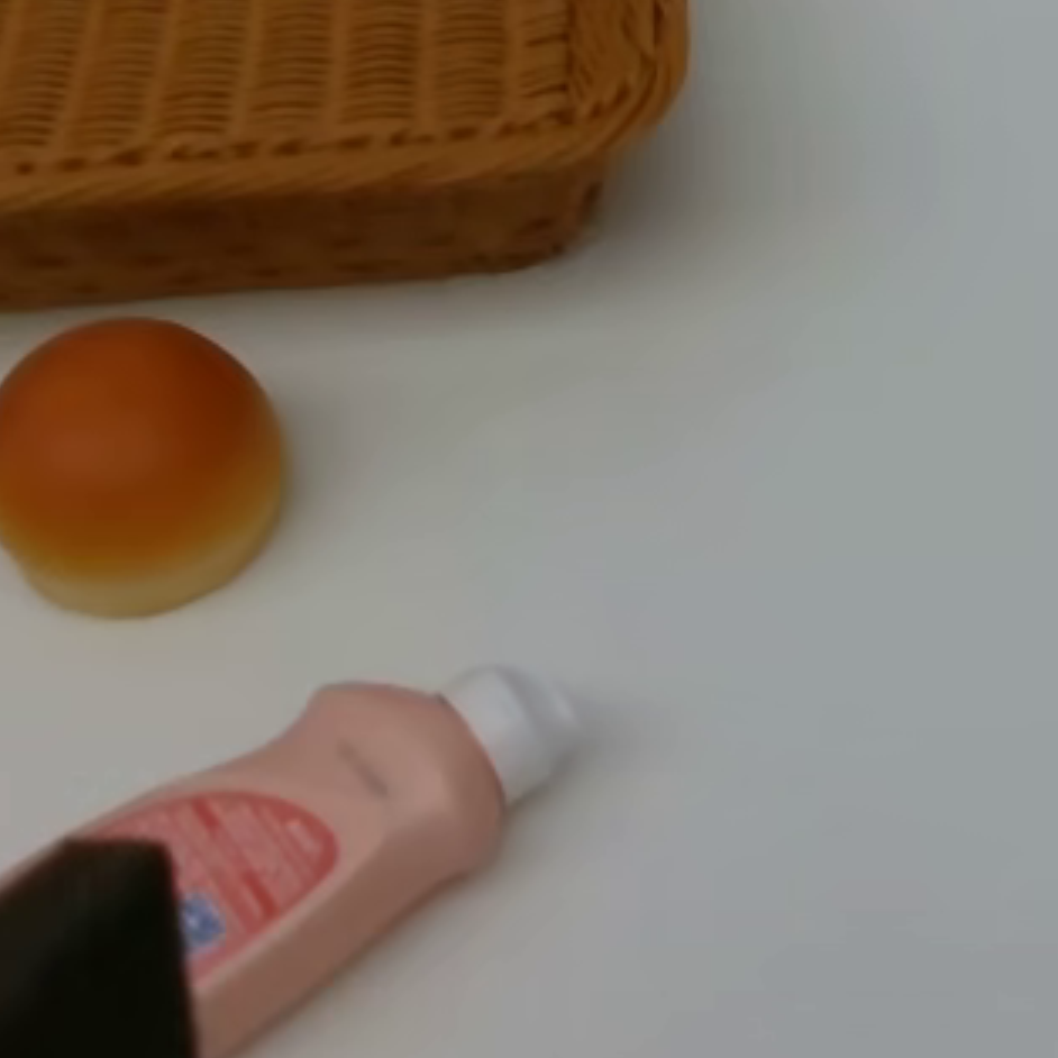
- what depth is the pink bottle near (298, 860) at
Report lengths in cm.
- around 39.0 cm
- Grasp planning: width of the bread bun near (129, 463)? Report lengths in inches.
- around 2.6 in
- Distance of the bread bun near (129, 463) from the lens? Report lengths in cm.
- around 45.1 cm
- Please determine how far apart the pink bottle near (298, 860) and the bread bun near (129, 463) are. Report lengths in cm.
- around 11.0 cm
